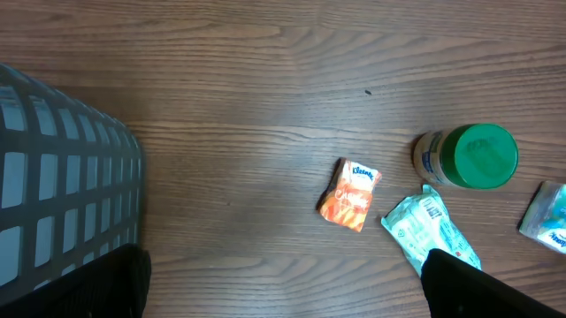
I'm checking: the spot at pixel (x=479, y=13) further than 0.1 metres from the camera?
=> yes
Are the camera and the spot at pixel (x=187, y=296) separated by more than 0.86 metres?
=> no
Say which is more distant from the camera: the spot at pixel (x=477, y=129) or the spot at pixel (x=309, y=147).
=> The spot at pixel (x=309, y=147), it's more distant.
Need depth of the spot at pixel (x=23, y=67) from the camera. (in metres) No need to be exact.
=> I'd estimate 0.34 metres.
Is the spot at pixel (x=471, y=293) in excess of 0.05 metres from the lens?
=> yes
Report the depth value at the spot at pixel (x=174, y=290). (in metres) No need to be exact.
=> Its depth is about 0.35 metres.
What's the as-the-crow-flies distance from the spot at pixel (x=23, y=67) to the spot at pixel (x=187, y=296) (metres)? No need to be exact.
=> I get 0.34 metres.
